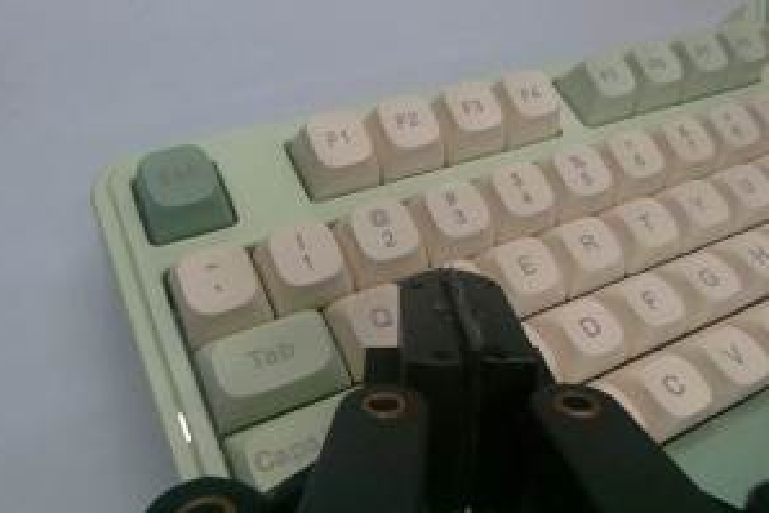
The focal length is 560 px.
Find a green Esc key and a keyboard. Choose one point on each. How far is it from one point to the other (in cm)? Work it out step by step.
Green Esc key: at (184, 202), depth ≈ 11.9 cm
Keyboard: at (677, 184), depth ≈ 15.5 cm
Difference across the image ≈ 12.4 cm
Depth difference = 15.5 - 11.9 = 3.6 cm
Total distance = √(difference across the image² + depth difference²) = √(12.4² + 3.6²) = 12.9 cm
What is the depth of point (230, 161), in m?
0.136
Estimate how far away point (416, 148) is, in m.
0.137
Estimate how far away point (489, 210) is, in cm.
13.7
